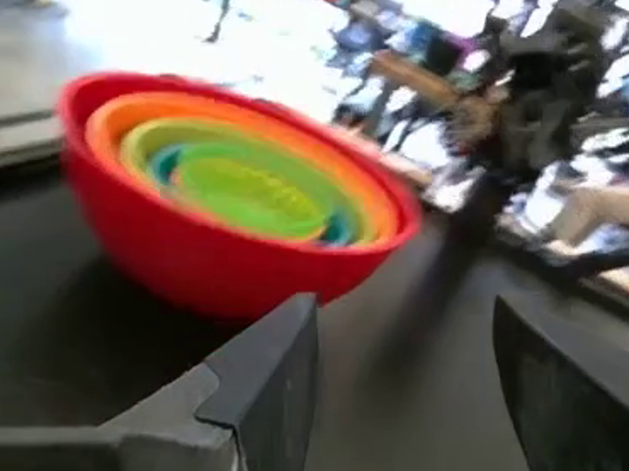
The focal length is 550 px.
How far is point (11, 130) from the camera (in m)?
2.323
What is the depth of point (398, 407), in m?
0.397
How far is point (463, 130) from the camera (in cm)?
60.0
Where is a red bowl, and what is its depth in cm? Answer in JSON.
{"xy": [220, 271], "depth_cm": 32.5}
